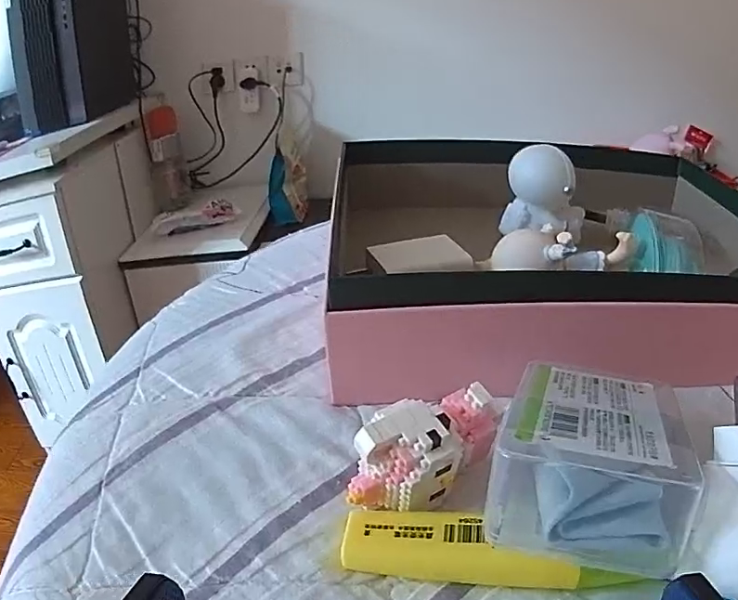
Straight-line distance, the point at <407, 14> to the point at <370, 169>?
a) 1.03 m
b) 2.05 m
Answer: a
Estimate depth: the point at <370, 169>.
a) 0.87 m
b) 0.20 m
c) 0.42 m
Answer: c
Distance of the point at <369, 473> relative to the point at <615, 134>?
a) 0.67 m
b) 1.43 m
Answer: b
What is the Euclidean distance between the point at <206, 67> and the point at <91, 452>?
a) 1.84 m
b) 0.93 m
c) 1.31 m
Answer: c
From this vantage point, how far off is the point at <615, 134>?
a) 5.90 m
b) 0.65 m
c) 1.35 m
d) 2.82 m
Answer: c
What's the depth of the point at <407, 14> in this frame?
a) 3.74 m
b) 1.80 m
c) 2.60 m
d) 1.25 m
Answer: d
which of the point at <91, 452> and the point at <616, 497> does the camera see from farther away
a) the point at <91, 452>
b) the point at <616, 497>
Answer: a
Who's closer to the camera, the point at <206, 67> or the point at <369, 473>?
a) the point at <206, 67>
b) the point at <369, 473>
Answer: b
